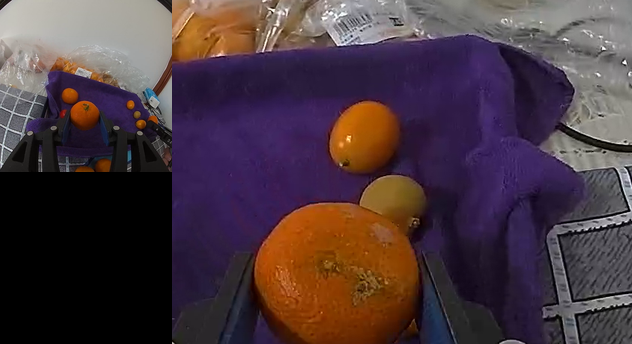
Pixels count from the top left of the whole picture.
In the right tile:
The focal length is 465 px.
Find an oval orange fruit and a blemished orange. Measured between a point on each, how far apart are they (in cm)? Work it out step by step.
Oval orange fruit: pixel (365, 136), depth ≈ 21.5 cm
Blemished orange: pixel (334, 280), depth ≈ 10.0 cm
Gap across the image ≈ 3.7 cm
Depth gap = 21.5 - 10.0 = 11.5 cm
Total distance = √(gap across the image² + depth gap²) = √(3.7² + 11.5²) = 12.1 cm
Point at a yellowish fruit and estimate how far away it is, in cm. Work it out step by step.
Position in the image: (394, 201)
Edges: (371, 183), (423, 215)
Size in the image = √((423 - 371)² + (215 - 183)²) = 61 px
Actual size ≈ 2.5 cm
Depth = focal length · actual size / size in the image = 465 · 2.5 / 61 = 19.1 cm
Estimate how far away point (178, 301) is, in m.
0.19
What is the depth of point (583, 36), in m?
0.27
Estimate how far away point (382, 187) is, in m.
0.19
